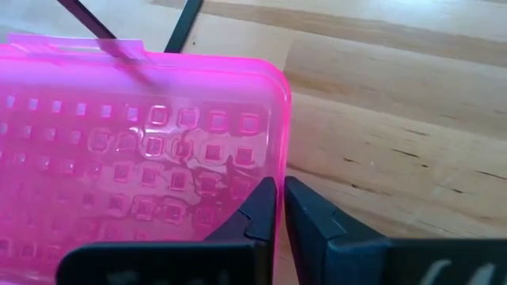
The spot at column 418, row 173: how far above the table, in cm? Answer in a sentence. It's 0.0 cm up.
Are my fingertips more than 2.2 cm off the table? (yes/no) yes
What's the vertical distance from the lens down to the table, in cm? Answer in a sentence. It's 14.4 cm up.
